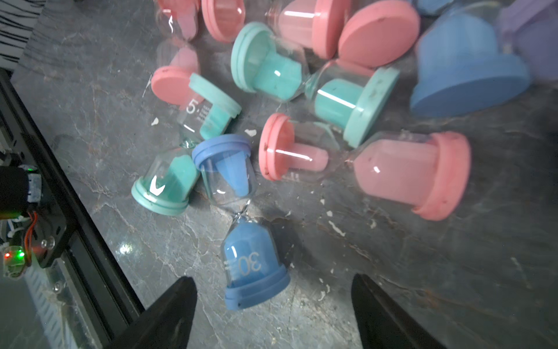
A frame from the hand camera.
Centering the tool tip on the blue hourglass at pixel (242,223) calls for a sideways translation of 0.023 meters to the left.
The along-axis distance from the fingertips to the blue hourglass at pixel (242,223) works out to 0.043 meters.
